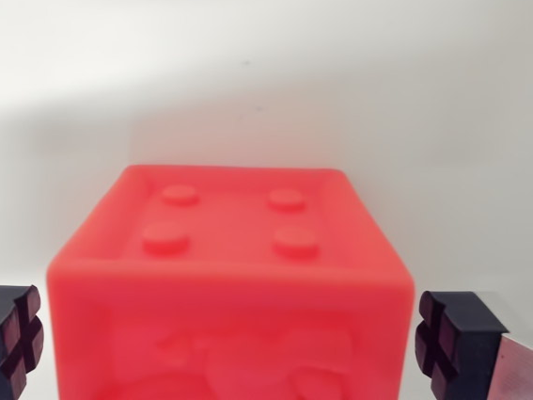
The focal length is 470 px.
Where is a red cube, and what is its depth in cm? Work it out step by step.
Pixel: (230, 287)
Edge pixels: (47, 282), (413, 282)
Span in pixels = 413 - 47 = 366 px
Actual span ≈ 5.4 cm
Distance from the camera = focal length * actual span / span in pixels = 470 * 5.4 / 366 = 6.9 cm
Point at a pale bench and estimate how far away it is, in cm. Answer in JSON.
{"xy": [232, 62], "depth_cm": 11.2}
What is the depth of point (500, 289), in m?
0.13
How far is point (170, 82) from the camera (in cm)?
11.3
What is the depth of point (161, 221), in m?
0.09
